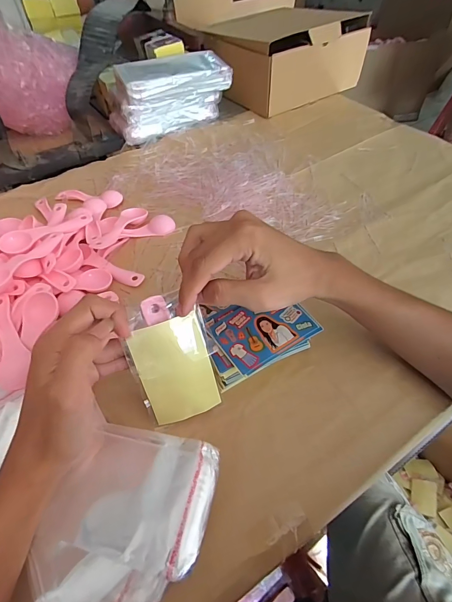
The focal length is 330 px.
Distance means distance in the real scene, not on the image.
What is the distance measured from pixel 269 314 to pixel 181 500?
17.3 cm

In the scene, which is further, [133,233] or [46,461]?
[133,233]

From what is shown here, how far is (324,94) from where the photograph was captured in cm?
71.5

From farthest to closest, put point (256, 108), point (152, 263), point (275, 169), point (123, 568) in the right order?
point (256, 108)
point (275, 169)
point (152, 263)
point (123, 568)

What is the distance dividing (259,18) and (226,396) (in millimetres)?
783

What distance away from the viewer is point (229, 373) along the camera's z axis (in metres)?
0.310

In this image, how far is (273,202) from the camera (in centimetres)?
47.7

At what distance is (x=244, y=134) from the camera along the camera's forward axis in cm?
62.2

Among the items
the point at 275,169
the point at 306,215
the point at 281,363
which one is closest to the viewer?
the point at 281,363

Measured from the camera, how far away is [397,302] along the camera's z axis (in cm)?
28.0

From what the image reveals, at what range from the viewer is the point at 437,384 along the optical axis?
0.308 meters

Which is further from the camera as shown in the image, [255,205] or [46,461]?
[255,205]

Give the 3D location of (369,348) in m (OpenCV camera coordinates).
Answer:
(0.138, 0.046, 0.325)

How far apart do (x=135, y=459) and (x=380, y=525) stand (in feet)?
1.454

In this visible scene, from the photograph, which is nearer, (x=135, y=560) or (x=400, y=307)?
(x=135, y=560)

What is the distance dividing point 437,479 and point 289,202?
104.0 cm

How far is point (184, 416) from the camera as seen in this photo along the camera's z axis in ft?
0.969

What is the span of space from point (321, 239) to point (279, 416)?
0.771 ft

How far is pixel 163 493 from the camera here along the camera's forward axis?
0.754 ft

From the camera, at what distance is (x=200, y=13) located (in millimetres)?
936

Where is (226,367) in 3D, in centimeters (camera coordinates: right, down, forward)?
(0.1, 6.0, 29.7)

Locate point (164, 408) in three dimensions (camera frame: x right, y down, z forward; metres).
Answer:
(-0.054, 0.094, 0.289)

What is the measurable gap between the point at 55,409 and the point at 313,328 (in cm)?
22.6
